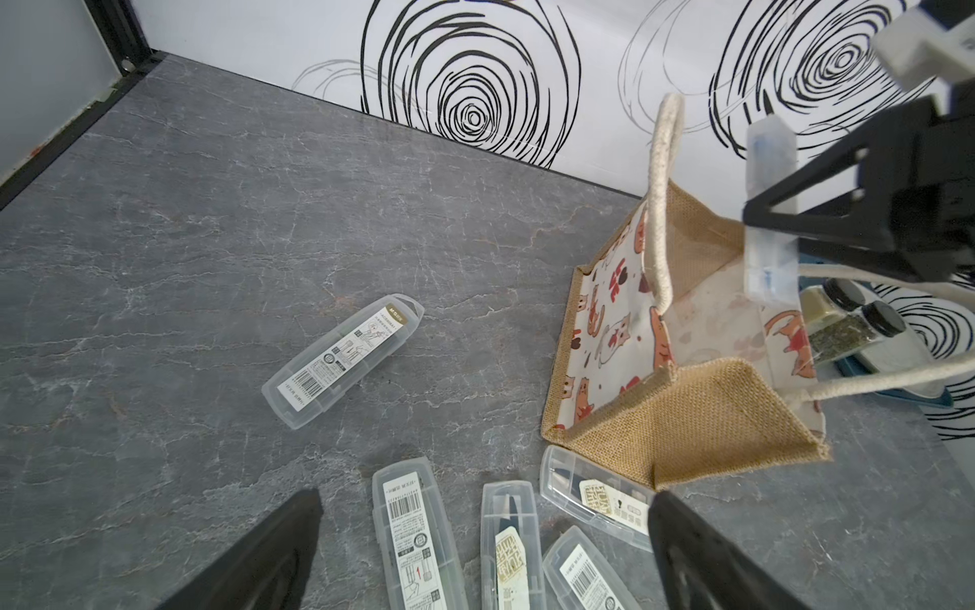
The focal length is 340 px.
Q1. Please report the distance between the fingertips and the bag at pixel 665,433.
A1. about 0.259 metres

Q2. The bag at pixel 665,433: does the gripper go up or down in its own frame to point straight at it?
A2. down

